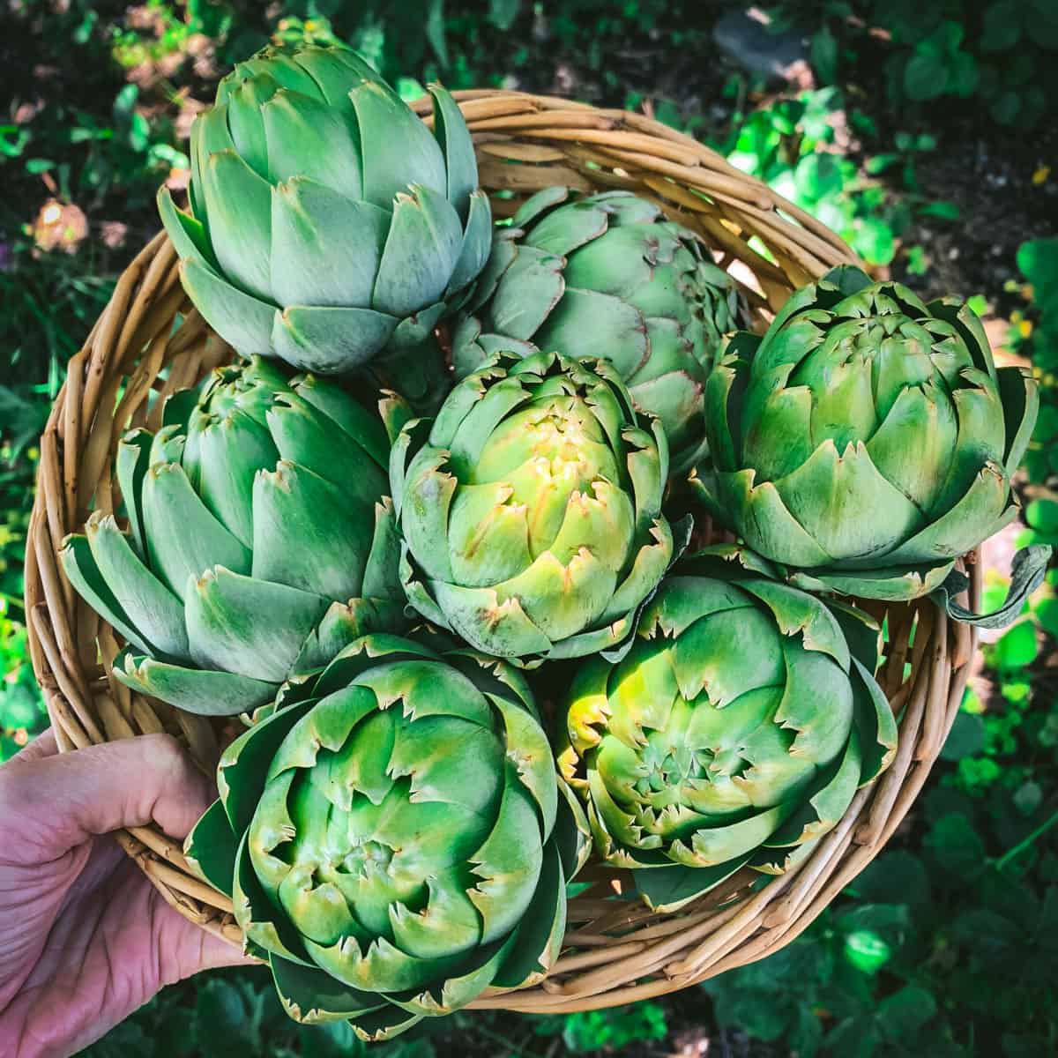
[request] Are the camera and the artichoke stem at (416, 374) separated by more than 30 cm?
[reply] yes
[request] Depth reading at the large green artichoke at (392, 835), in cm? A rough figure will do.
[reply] Estimated at 43 cm.
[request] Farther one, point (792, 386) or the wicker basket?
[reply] It's the wicker basket.
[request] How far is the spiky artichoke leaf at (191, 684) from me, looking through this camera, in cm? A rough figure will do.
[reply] It's roughly 49 cm from the lens.
